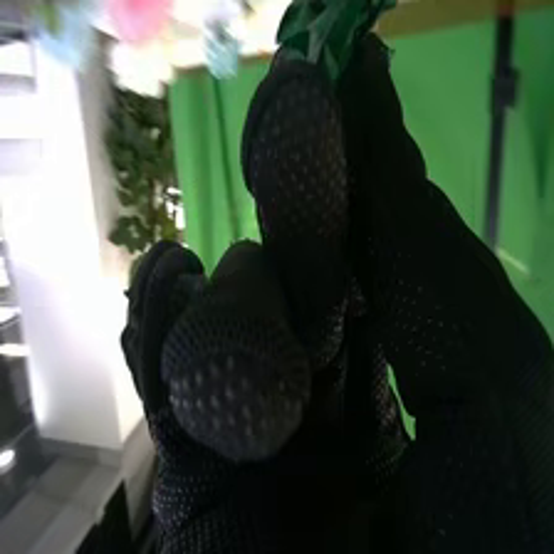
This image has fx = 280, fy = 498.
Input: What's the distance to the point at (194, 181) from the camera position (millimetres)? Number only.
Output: 1409
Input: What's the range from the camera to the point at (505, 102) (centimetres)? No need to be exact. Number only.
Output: 40
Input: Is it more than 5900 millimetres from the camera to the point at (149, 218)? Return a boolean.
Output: false
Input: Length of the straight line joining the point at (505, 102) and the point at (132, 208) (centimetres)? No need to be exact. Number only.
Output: 309
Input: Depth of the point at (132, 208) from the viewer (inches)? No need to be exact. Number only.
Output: 113
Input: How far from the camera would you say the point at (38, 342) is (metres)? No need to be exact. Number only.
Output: 2.80
